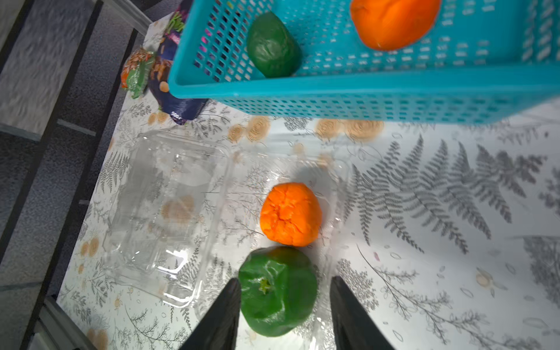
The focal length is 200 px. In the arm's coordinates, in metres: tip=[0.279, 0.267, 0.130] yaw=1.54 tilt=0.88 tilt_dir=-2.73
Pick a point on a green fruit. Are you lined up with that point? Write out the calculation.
Green fruit: pixel (276, 290)
Spot straight below the gripper: (338, 265)
Gap right in the picture ~ -0.040 m
Gap up in the picture ~ -0.015 m
Picture right, in the arm's axes = (cos(yaw), sin(yaw)) = (cos(1.54), sin(1.54)) = (0.031, 1.000)
Picture up, in the arm's axes = (-sin(yaw), cos(yaw)) = (-1.000, 0.031)
Move = gap right * picture right + gap up * picture up = -0.040 * (0.031, 1.000) + (-0.015) * (-1.000, 0.031) = (0.014, -0.040) m
Target = tip + move = (0.279, 0.267) + (0.014, -0.040) = (0.293, 0.227) m
Length of the move = sqrt(0.014**2 + (-0.040)**2) = 0.042 m
Lined up (within 0.02 m)? 0.042 >= 0.02, so no
